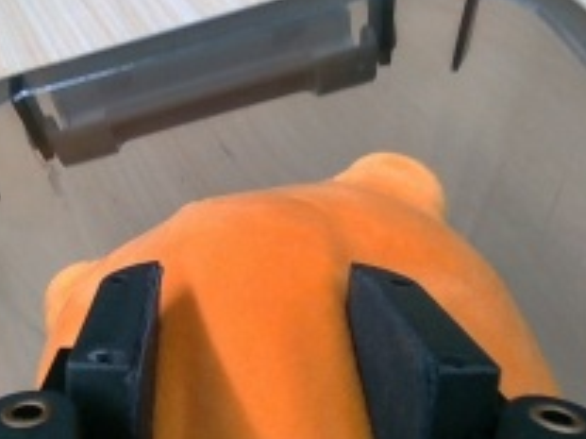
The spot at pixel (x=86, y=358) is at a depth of seven centimetres.
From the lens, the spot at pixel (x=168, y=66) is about sixteen centimetres away.
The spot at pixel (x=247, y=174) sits twenty-nine centimetres from the camera.
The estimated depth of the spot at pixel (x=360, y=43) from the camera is seventeen centimetres.
